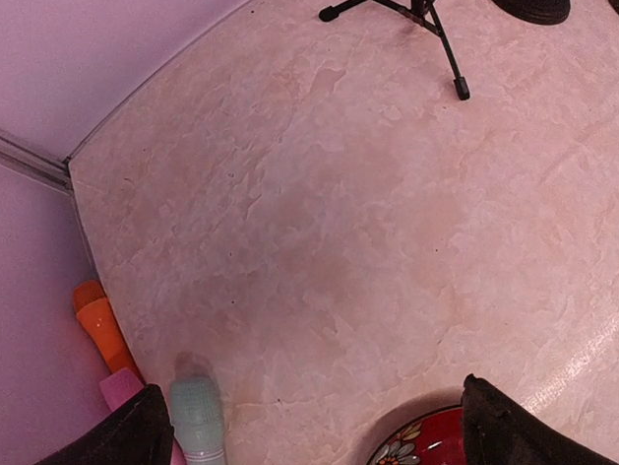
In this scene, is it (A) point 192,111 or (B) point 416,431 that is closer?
(B) point 416,431

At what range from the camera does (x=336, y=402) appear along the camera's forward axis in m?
0.26

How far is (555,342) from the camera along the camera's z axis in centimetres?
22.0

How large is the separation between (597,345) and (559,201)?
0.418ft

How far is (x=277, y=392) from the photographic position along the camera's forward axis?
10.64 inches

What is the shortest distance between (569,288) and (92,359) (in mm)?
464

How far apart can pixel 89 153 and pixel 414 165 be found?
1.352 ft

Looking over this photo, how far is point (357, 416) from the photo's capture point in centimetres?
24.9

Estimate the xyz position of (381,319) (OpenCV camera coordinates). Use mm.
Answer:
(56, 68, 263)

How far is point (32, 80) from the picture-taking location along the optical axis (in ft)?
1.02

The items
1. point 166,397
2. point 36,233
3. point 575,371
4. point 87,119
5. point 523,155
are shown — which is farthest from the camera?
point 87,119

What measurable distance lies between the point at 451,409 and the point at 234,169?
281 millimetres

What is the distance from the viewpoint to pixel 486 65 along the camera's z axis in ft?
0.94

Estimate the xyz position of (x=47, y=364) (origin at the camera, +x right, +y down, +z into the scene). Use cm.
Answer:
(-25.1, 12.6, 25.1)

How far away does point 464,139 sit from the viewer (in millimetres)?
278

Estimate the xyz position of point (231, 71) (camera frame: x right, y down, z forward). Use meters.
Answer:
(-0.089, -0.184, 0.364)

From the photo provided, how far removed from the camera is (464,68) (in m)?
0.29

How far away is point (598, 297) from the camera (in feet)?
0.71

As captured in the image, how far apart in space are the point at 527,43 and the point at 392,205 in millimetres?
242

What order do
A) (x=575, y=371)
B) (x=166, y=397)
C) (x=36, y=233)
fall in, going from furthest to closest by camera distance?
(x=36, y=233) → (x=166, y=397) → (x=575, y=371)

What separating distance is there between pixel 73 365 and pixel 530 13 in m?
0.62

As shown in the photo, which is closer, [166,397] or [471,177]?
[471,177]

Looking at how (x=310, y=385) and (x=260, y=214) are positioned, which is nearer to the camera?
(x=310, y=385)
